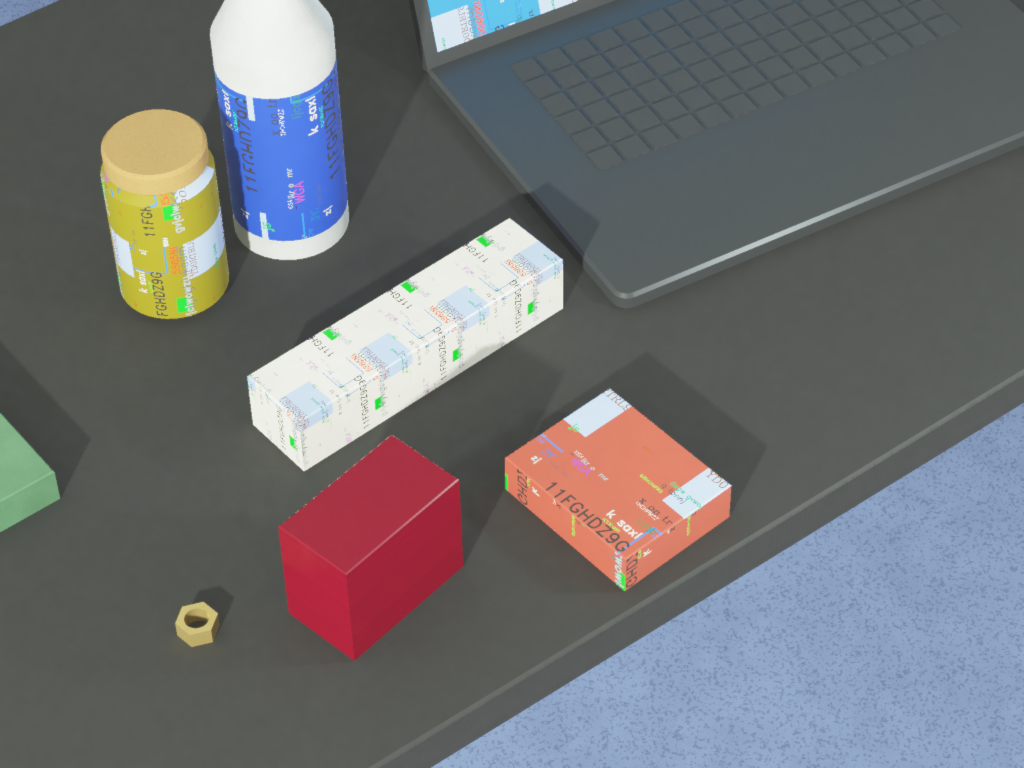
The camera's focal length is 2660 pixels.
What distance is the jar at x=164, y=214 from the camera at?
[A] 1.46 metres [B] 3.13 metres
[A] 1.46 metres

What distance is the block at x=372, y=546 from the camera at?
[A] 1.31 metres [B] 2.93 metres [C] 4.38 metres [D] 1.96 metres
[A] 1.31 metres

What distance is pixel x=326, y=489 from the camera at?
[A] 2.39 metres [B] 4.26 metres [C] 7.59 metres [D] 1.34 metres
[D] 1.34 metres

What distance is pixel x=478, y=105 from the camera at?
[A] 4.34 metres [B] 7.08 metres [C] 1.63 metres [D] 2.66 metres
[C] 1.63 metres

What distance is the box at x=405, y=343 from the camera at?
[A] 2.66 metres [B] 1.45 metres
[B] 1.45 metres

What distance is pixel x=715, y=646 from the camera at?
[A] 5.38 metres [B] 2.48 metres
[B] 2.48 metres

What's the distance from my viewpoint to pixel x=747, y=701?
[A] 1.55 metres [B] 2.44 metres
[B] 2.44 metres

Which is farther out, pixel x=423, y=47 or pixel x=588, y=490?
[A] pixel x=423, y=47 [B] pixel x=588, y=490
[A] pixel x=423, y=47

